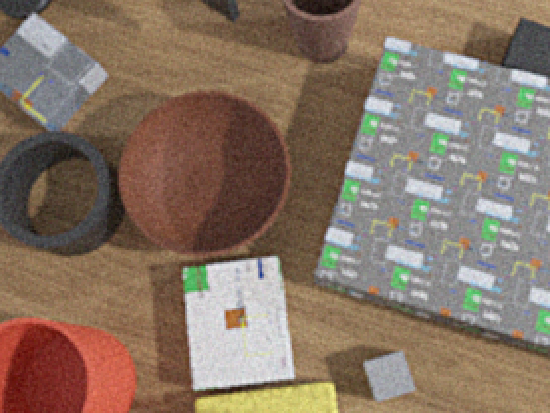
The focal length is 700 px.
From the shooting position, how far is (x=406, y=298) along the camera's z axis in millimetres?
500

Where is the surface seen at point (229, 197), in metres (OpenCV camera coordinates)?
(-0.037, -0.007, 0.579)

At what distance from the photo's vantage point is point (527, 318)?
0.490m

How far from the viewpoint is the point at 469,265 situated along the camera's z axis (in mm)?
502

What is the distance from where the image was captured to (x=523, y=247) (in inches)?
19.76

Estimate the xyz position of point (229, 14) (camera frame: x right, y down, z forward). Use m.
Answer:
(-0.033, -0.141, 0.520)

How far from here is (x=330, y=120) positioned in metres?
0.591

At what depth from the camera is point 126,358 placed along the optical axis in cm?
54.4

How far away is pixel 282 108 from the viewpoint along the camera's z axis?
597mm

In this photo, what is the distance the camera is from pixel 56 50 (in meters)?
0.595

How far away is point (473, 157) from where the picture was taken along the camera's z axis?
20.46 inches

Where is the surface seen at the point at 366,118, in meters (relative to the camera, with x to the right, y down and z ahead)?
(0.070, -0.067, 0.533)
